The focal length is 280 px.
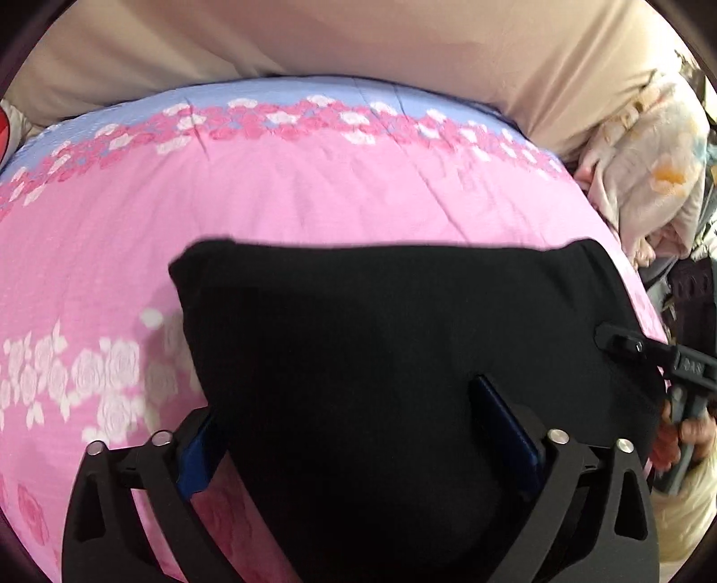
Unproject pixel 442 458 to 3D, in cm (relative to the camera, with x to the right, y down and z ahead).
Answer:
(3.3, 6.2, 9.4)

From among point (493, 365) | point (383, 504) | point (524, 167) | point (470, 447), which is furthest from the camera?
point (524, 167)

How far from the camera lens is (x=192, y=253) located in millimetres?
114

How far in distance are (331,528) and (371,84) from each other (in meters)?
0.51

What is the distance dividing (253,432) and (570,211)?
0.52m

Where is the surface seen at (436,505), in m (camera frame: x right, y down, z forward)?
(0.029, 0.077, 0.080)

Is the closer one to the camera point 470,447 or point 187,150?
point 470,447

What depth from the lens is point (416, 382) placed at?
0.366 ft

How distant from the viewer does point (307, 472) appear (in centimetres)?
8.2

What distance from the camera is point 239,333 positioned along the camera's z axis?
10.0 centimetres

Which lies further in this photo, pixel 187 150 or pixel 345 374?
pixel 187 150

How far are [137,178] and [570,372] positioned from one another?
35.8cm

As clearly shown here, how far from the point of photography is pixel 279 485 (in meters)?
0.08

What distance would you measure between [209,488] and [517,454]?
119 mm

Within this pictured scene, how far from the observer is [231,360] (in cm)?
9.6

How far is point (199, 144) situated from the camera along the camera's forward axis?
0.19 meters

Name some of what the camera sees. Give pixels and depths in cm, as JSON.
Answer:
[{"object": "folded black pants", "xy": [403, 323], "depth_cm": 12.4}, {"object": "pink quilt", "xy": [313, 193], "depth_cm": 18.4}]

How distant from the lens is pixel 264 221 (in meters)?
0.16
